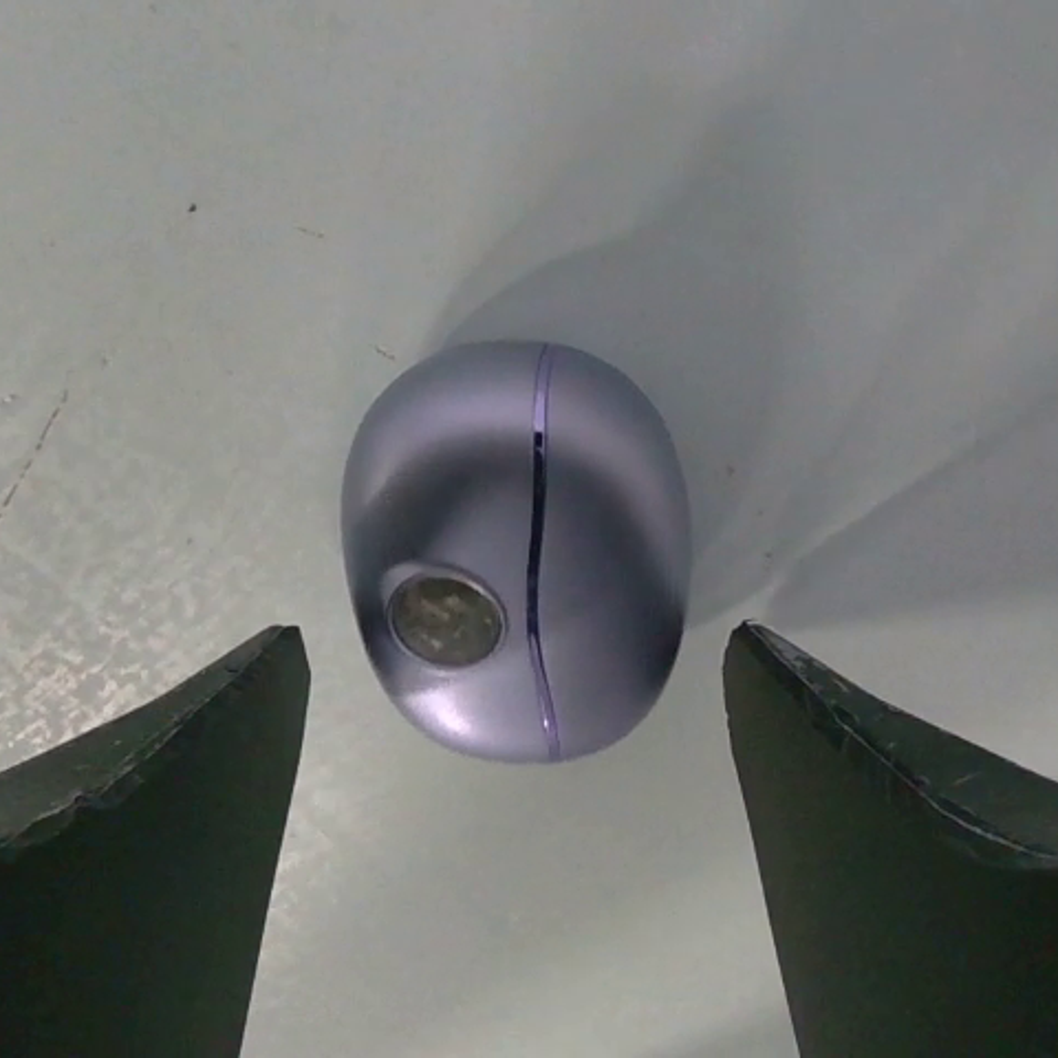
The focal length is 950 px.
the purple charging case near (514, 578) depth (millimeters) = 121
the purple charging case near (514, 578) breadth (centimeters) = 5
